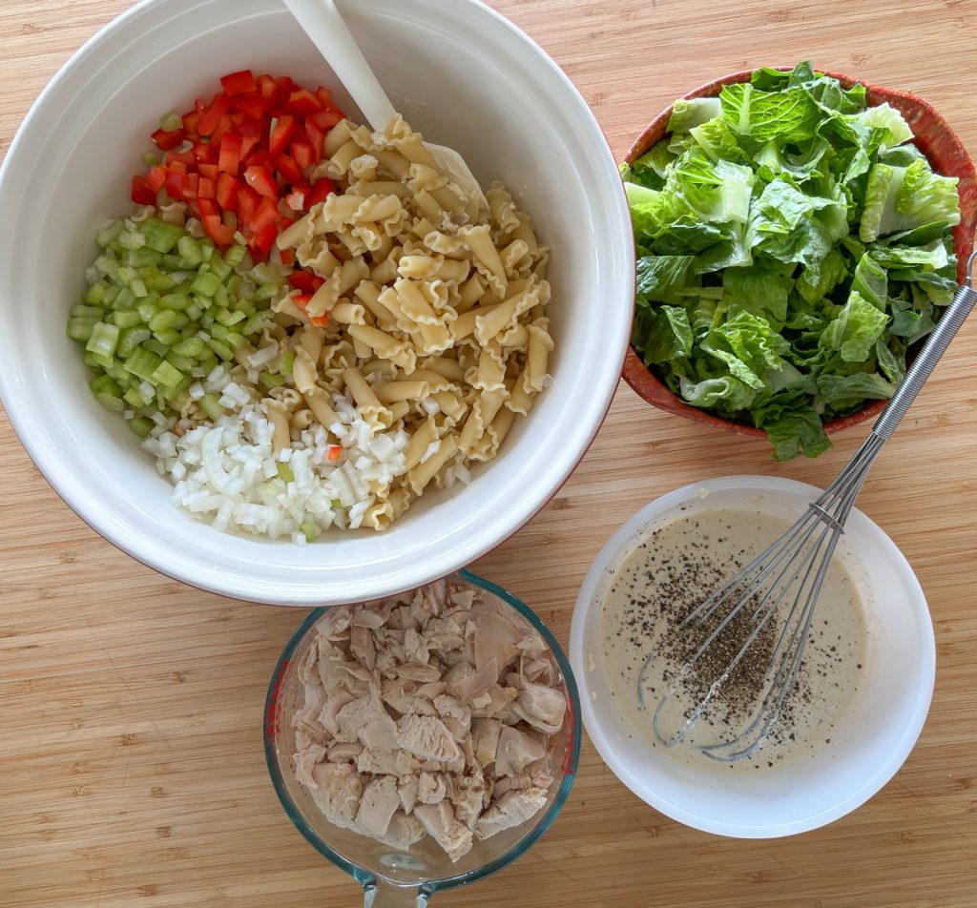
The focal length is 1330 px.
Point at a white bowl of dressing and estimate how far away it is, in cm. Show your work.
Position in the image: (807, 764)
Endpoints: (572, 634), (927, 711)
Size in pixels = sqrt((927 - 572)^2 + (711 - 634)^2) = 363 px
Real size ≈ 17.4 cm
Distance from the camera = focal length * real size / size in pixels = 1330 * 17.4 / 363 = 63.8 cm
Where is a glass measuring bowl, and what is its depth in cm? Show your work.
Position in the image: (420, 857)
Endpoints: (280, 793), (572, 778)
Size in pixels = sqrt((572 - 280)^2 + (793 - 778)^2) = 292 px
Real size ≈ 13.6 cm
Distance from the camera = focal length * real size / size in pixels = 1330 * 13.6 / 292 = 61.9 cm
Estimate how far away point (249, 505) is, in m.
0.57
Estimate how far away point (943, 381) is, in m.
0.64
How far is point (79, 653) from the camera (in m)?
0.65
